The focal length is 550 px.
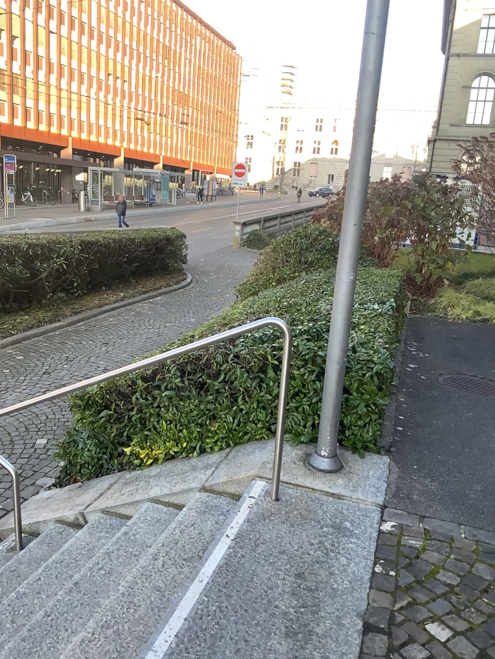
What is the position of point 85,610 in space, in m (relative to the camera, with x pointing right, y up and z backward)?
(-0.71, -1.26, -2.40)

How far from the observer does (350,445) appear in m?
3.47

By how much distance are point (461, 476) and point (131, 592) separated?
6.57ft

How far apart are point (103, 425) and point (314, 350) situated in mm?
1727

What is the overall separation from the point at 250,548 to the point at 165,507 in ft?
2.86

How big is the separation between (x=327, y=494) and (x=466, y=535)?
2.33ft

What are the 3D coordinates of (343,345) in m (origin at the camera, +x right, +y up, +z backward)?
(0.56, -0.13, -3.18)

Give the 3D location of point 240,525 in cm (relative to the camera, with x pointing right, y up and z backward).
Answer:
(-3, -97, -262)

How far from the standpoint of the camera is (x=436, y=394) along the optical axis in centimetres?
479

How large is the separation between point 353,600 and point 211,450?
1771 mm

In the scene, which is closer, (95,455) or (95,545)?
(95,545)

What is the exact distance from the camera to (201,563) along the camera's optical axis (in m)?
2.46

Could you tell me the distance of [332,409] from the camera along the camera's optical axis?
320 centimetres

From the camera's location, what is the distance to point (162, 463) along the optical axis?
3.88 metres

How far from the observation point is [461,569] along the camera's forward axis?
7.85ft

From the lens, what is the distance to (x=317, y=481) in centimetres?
310

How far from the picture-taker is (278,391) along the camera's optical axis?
267 centimetres

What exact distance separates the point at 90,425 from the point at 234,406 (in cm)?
123

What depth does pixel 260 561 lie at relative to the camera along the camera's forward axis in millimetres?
2379
